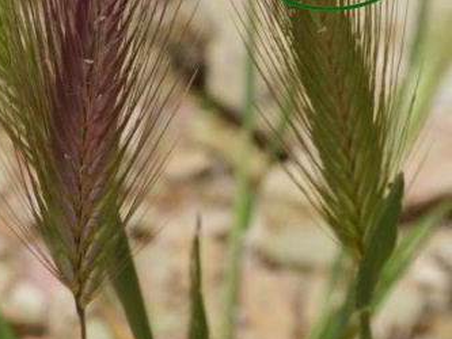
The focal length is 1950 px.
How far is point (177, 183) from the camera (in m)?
0.474
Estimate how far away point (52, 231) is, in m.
0.252
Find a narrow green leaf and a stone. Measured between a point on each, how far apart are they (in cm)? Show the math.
Narrow green leaf: pixel (380, 243), depth ~ 26.4 cm
Stone: pixel (289, 225), depth ~ 45.7 cm
Offset in the image plane ~ 1.0 cm
Depth offset = 45.7 - 26.4 = 19.3 cm
Total distance = sqrt(offset in the image plane**2 + depth offset**2) = sqrt(1.0**2 + 19.3**2) = 19.3 cm
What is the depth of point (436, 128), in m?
0.461
